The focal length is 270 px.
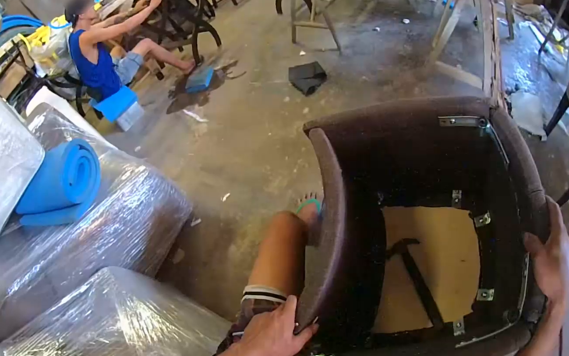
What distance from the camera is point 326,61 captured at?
5.367ft

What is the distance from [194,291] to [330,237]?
0.843m

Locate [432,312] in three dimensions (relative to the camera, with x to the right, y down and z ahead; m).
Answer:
(0.397, 0.342, 0.560)

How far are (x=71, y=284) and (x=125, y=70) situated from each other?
57.16 inches

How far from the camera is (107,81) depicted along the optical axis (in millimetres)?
1450

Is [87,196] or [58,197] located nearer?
[58,197]

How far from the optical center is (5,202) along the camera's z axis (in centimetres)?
54.3

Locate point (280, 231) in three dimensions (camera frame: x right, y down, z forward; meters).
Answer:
(-0.008, 0.127, 0.637)

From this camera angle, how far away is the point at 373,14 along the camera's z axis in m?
2.052

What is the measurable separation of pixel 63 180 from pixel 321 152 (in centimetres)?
85.5

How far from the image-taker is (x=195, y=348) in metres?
0.544

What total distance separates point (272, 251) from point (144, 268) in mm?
767

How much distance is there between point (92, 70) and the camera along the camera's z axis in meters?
1.352

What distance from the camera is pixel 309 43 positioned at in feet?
5.847

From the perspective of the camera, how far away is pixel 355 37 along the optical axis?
5.685ft

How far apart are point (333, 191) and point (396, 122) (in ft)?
0.744

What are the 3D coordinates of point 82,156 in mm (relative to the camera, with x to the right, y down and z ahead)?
(-734, -78, 784)

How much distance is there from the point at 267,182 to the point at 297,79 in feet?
2.389

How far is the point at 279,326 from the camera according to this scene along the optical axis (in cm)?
38.2
